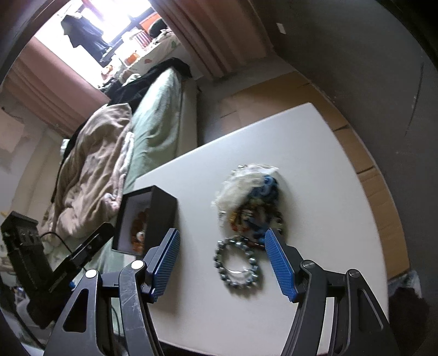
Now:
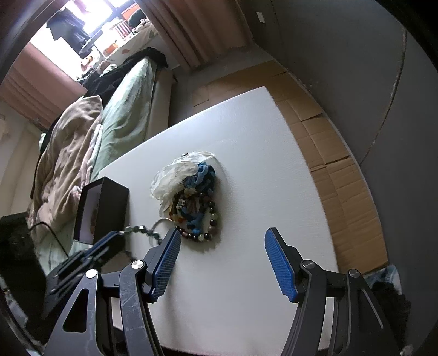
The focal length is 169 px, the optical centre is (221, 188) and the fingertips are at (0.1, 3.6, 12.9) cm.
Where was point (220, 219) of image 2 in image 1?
[286, 228]
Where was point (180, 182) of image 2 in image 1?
[247, 193]
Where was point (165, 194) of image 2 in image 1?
[232, 205]
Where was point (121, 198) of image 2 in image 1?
[170, 207]
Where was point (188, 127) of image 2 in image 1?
[241, 139]
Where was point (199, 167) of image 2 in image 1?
[265, 179]
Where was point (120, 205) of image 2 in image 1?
[168, 215]
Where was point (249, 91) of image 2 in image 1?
[297, 107]
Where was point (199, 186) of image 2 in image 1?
[265, 197]
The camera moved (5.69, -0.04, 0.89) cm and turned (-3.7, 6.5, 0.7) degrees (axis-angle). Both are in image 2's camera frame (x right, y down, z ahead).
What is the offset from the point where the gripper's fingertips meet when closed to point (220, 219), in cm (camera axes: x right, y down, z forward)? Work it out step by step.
Same point in image 1: (286, 228)
Lens distortion: too large to triangulate
Estimated depth ≈ 18.9 cm
Right of the camera = (x - centre x) × depth / focal length = (220 - 221) × 18.9 / 169 = -0.1 cm
Down from the camera = (y - centre y) × depth / focal length = (219 - 188) × 18.9 / 169 = 3.5 cm
From the fingertips = (right, down, depth) - fingertips = (-0.1, 3.5, 18.9) - (0.1, 3.6, 12.9) = (-0.2, -0.1, 6.0) cm
Would the fingertips close on that exact spot? no
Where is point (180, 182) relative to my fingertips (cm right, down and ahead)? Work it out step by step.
Same point in image 1: (247, 193)
Lens distortion: small
Without the rotation = (247, 193) rotated by (3.7, -6.5, -0.7) degrees = (228, 182)
Parallax in x = 228 - 180 = 48 px
Pixels from centre = 228 - 221 = 7 px
Depth = (focal length × move right - pixels from centre × move ahead) / parallax = (169 × 5.69 - 7 × 0.89) / 48 = (961.61 - 6.23) / 48 = 955.38 / 48 = 19.9 cm
Right of the camera = (x - centre x) × depth / focal length = (180 - 221) × 19.9 / 169 = -4.8 cm
Down from the camera = (y - centre y) × depth / focal length = (182 - 188) × 19.9 / 169 = -0.7 cm
From the fingertips = (right, down, depth) - fingertips = (-4.8, -0.7, 19.9) - (0.1, 3.6, 12.9) = (-4.9, -4.3, 7.0) cm
Would the fingertips close on that exact spot? no
